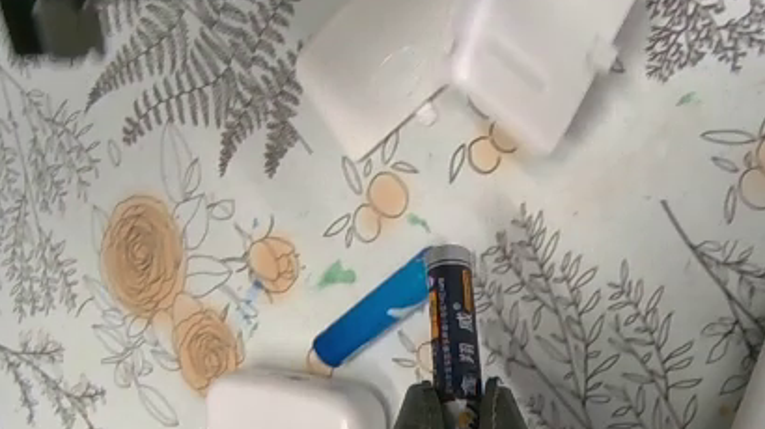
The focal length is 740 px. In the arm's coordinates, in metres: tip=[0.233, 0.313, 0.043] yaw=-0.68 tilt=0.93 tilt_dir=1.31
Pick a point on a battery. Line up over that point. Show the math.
Battery: pixel (446, 262)
Where the gripper would land: (526, 383)
Offset right in the image ≈ -0.003 m
Offset up in the image ≈ 0.028 m
Image right, in the arm's axes = (cos(yaw), sin(yaw)) = (cos(-0.68), sin(-0.68)) = (0.778, -0.629)
Image up, in the arm's axes = (-sin(yaw), cos(yaw)) = (0.629, 0.778)
Move = offset right * image right + offset up * image up = -0.003 * (0.778, -0.629) + 0.028 * (0.629, 0.778) = (0.015, 0.024) m
New position = tip + move = (0.233, 0.313) + (0.015, 0.024) = (0.248, 0.337) m
Distance to move = sqrt(0.015^2 + 0.024^2) = 0.028 m
Lined up before the move (within 0.02 m)? 0.028 >= 0.02, so no
